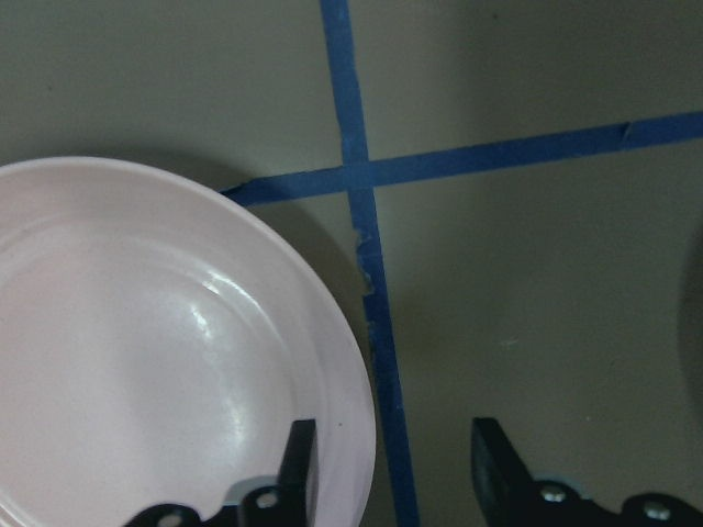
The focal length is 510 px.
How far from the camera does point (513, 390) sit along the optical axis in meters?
0.21

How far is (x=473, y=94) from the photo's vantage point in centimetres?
18.8

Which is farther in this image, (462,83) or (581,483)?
(581,483)

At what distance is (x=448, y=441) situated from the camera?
0.21 meters

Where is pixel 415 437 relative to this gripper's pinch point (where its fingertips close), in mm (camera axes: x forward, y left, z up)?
(52, -13, -14)

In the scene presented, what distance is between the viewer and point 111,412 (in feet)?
0.69

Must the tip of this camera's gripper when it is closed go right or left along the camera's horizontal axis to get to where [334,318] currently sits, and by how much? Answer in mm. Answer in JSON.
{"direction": "left", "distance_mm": 20}

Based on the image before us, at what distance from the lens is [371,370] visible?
20.8 centimetres

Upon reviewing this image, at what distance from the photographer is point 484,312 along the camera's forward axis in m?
0.20

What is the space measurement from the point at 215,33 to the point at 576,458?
0.22m

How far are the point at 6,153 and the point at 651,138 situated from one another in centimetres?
24.5

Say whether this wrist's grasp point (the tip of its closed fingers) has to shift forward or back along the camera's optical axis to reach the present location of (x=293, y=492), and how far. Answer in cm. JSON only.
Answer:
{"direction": "back", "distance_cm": 4.5}

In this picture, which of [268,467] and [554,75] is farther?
[268,467]

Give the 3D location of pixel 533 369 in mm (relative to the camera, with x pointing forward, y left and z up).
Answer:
(206, -72, -42)

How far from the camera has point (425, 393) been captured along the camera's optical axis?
8.22 inches

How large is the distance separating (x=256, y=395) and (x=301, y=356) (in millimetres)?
25

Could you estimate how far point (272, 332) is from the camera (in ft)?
0.67

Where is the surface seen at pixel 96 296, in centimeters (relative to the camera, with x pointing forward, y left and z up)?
(20.3, 10.3, -1.3)

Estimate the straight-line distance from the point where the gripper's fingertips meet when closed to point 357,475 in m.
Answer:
0.06

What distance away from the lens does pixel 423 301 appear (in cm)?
20.2

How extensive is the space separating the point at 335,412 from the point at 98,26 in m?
0.17

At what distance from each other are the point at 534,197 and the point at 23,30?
0.656 ft

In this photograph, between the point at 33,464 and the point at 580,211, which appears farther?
the point at 33,464

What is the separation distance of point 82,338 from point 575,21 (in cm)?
22.4

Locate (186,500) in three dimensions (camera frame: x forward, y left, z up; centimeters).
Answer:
(21.8, 7.2, -10.1)
